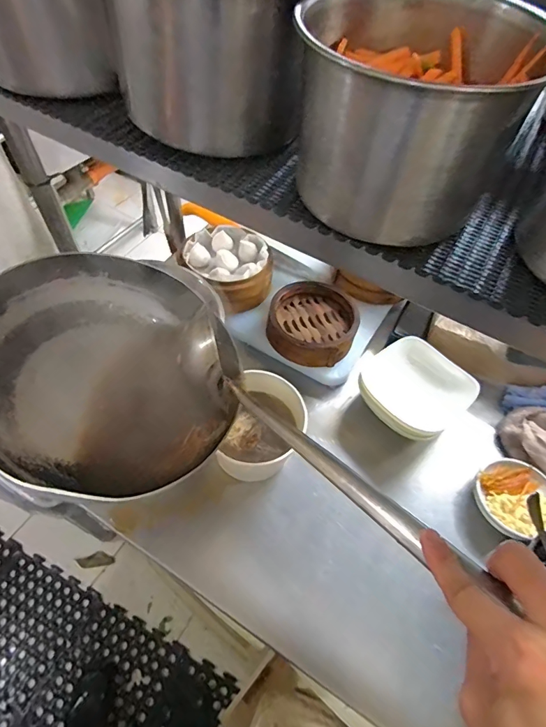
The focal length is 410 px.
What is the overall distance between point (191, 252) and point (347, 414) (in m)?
0.39

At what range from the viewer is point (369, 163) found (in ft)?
0.79

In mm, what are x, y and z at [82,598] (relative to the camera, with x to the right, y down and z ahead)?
(-560, 688, 1216)

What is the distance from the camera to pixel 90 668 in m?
1.12

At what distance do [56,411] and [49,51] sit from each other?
338mm

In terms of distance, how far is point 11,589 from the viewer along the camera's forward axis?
1.21m

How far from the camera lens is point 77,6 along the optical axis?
0.979ft

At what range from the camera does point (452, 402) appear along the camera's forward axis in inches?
25.14

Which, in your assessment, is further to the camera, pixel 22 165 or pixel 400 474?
pixel 400 474

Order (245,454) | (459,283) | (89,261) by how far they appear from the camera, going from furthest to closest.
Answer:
(245,454) > (89,261) > (459,283)

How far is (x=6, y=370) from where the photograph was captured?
0.45 m

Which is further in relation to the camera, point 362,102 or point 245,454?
point 245,454

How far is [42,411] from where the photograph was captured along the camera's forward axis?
45.9cm

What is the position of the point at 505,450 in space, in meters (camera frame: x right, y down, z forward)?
(0.352, 0.132, 0.629)

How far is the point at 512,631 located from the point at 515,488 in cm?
46.6

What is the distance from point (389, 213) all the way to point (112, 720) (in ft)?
4.52

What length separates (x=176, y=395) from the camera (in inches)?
18.97

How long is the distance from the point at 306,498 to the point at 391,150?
479mm

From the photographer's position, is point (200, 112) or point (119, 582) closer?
point (200, 112)

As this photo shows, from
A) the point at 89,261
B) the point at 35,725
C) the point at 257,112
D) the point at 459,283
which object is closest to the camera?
the point at 459,283

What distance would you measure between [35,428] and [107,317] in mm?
156

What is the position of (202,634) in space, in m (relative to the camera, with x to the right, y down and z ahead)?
(-0.202, 0.772, 1.181)

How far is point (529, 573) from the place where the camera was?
202 millimetres
